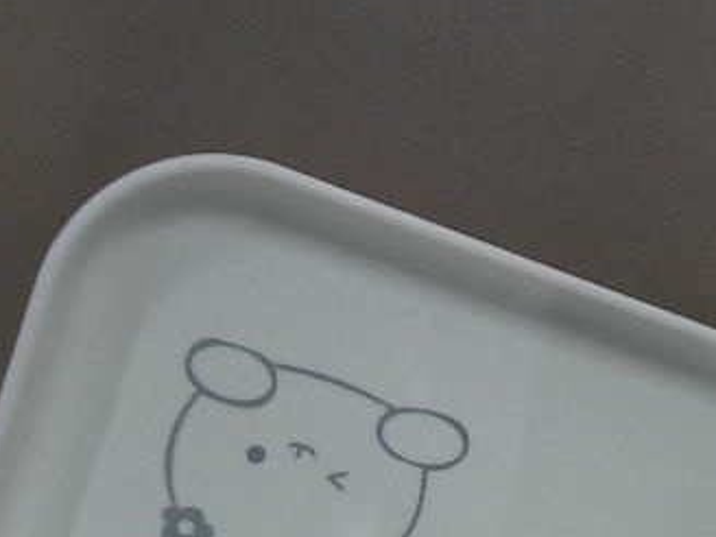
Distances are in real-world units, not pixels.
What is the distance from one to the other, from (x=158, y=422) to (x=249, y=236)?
42 millimetres

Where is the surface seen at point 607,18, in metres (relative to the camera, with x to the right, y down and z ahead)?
(0.050, -0.050, 0.205)

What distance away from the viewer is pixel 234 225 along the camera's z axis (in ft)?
0.654

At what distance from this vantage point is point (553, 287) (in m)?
0.201

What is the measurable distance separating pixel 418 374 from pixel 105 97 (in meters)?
0.081

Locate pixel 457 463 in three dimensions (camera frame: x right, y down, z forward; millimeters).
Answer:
(21, 41, 207)

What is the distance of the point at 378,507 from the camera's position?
0.679 ft

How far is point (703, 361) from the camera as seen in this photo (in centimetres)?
20.7

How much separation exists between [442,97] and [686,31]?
0.170 ft

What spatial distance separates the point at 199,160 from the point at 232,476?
6.4 cm

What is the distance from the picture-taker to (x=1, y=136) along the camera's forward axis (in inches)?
7.79

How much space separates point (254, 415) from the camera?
0.204 meters

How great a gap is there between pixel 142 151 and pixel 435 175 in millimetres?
57

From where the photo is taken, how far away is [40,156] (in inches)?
7.82

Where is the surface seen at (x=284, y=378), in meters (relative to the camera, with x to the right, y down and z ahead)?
(-0.015, 0.022, 0.203)

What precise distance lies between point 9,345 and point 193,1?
0.076 m

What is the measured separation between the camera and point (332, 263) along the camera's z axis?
7.95 inches

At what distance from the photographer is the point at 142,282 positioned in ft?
0.653
